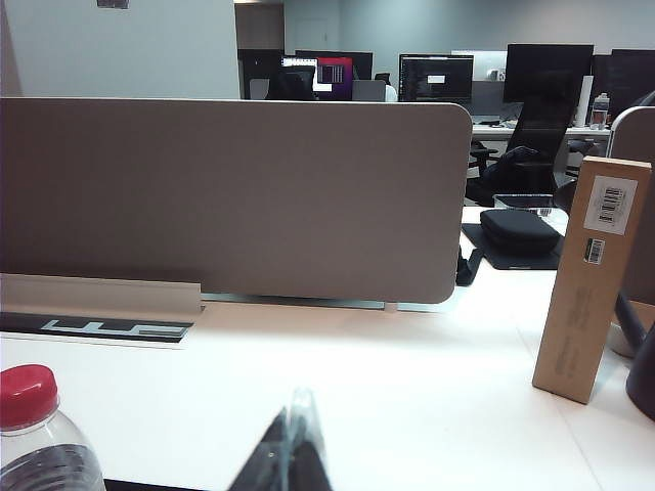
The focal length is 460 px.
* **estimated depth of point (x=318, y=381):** 24.3 inches
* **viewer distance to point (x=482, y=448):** 20.1 inches
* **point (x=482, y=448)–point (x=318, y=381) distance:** 8.5 inches
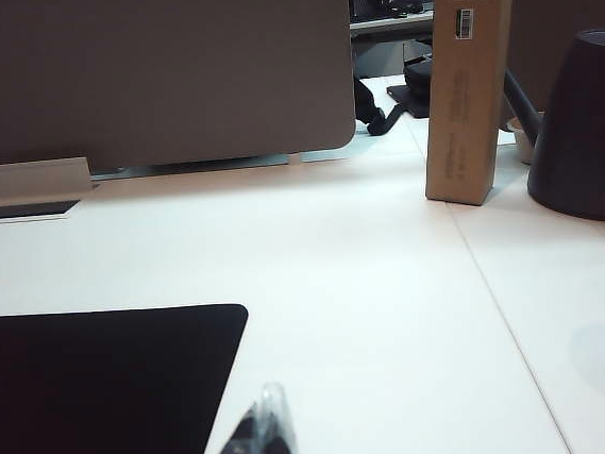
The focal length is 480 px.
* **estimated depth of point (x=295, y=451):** 11.3 inches
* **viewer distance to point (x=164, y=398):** 13.1 inches
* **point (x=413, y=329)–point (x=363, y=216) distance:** 8.6 inches
